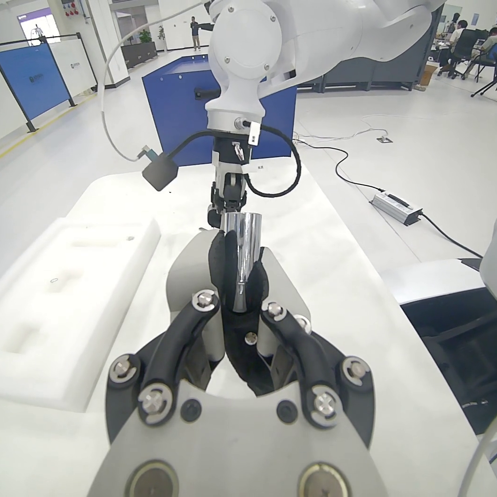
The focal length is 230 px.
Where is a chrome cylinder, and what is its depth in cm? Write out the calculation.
Pixel: (245, 245)
Opposite edges: (238, 312), (241, 212)
Size in pixels = sqrt((241 - 238)**2 + (312 - 212)**2) = 100 px
Physical size ~ 5.0 cm
Depth = focal length * physical size / size in pixels = 230 * 5.0 / 100 = 11.5 cm
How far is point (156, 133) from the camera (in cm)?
265.6
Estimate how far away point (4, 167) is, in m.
2.389
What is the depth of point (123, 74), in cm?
524.8
